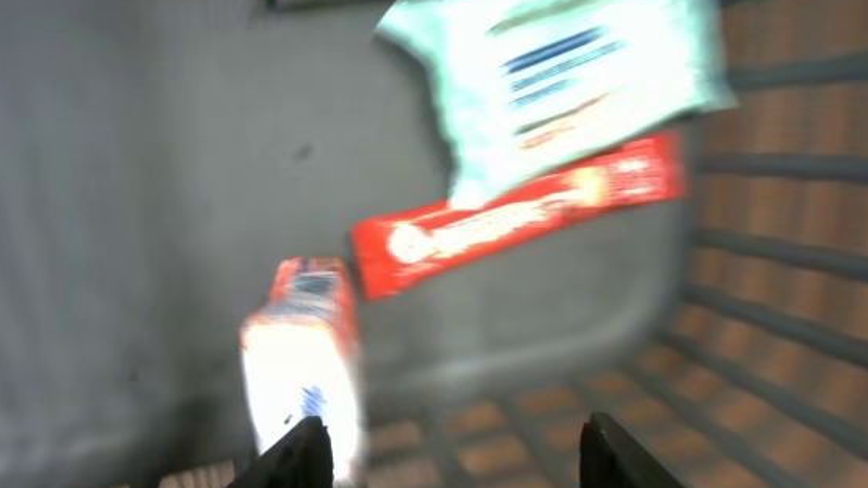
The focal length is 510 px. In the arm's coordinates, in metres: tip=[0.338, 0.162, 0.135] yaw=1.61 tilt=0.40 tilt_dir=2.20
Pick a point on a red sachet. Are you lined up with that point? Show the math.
Red sachet: at (421, 240)
Where the gripper would land: (360, 277)
Error right in the image ≈ 0.025 m
Error up in the image ≈ 0.014 m
Image right, in the arm's axes = (cos(yaw), sin(yaw)) = (cos(1.61), sin(1.61)) = (-0.039, 0.999)
Image up, in the arm's axes = (-sin(yaw), cos(yaw)) = (-0.999, -0.039)
Move = error right · image right + error up · image up = 0.025 · (-0.039, 0.999) + 0.014 · (-0.999, -0.039) = (-0.015, 0.024) m
Target = tip + move = (0.338, 0.162) + (-0.015, 0.024) = (0.323, 0.186) m
Distance to move = √((-0.015)² + 0.024²) = 0.028 m
Lined up (within 0.02 m)? 0.028 ≥ 0.02, so no
